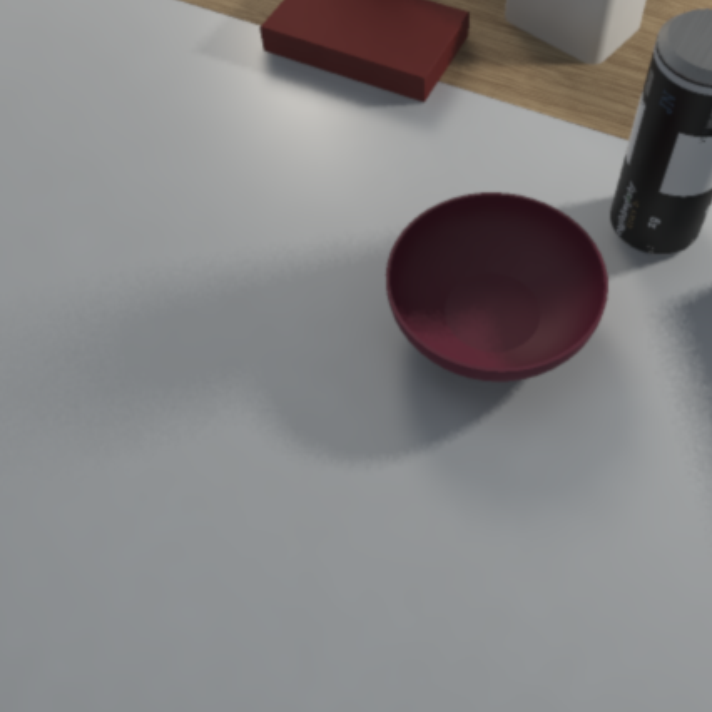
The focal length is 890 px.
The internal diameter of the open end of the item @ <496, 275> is 11 centimeters.
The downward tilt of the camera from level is 58°.
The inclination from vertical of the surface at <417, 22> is 90°.
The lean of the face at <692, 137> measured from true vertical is 0°.
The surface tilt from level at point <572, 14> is 90°.
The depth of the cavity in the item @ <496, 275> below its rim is 3 centimeters.
